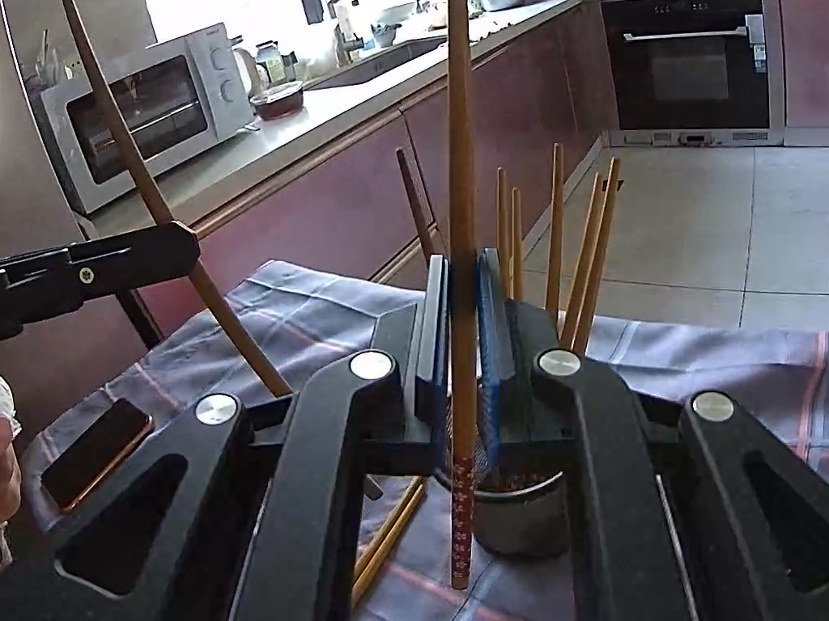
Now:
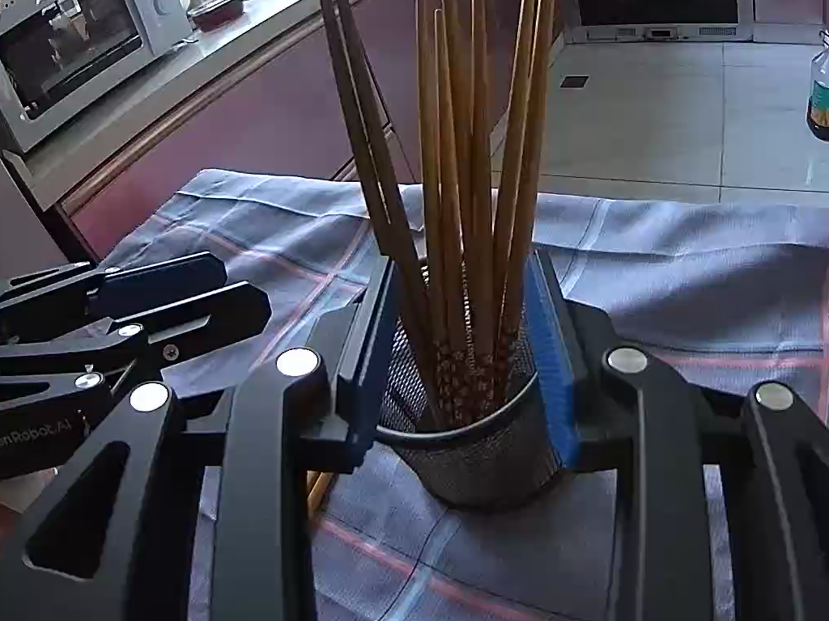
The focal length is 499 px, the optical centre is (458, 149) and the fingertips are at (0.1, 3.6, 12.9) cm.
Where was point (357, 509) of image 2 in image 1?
[421, 557]
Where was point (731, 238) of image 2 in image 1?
[732, 357]
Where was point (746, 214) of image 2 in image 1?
[747, 338]
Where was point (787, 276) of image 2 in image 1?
[773, 388]
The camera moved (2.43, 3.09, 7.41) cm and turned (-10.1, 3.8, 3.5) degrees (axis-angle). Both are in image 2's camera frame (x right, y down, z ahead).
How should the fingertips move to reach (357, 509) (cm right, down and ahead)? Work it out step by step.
In image 1: (421, 557)
Lens distortion: too large to triangulate
Estimated depth ≈ 19.6 cm
Right of the camera ≈ -5.0 cm
Down from the camera ≈ 17.8 cm
Offset = (right, down, depth) - fingertips = (-5.0, 17.8, 19.6) - (0.1, 3.6, 12.9) = (-5.1, 14.2, 6.7) cm
Between the fingers? no
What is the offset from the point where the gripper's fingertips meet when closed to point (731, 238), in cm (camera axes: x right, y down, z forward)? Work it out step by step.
In image 1: (732, 357)
Lens distortion: too large to triangulate
Estimated depth ≈ 25.8 cm
Right of the camera ≈ 16.0 cm
Down from the camera ≈ 5.2 cm
Offset = (right, down, depth) - fingertips = (16.0, 5.2, 25.8) - (0.1, 3.6, 12.9) = (15.9, 1.6, 12.9) cm
Between the fingers? no
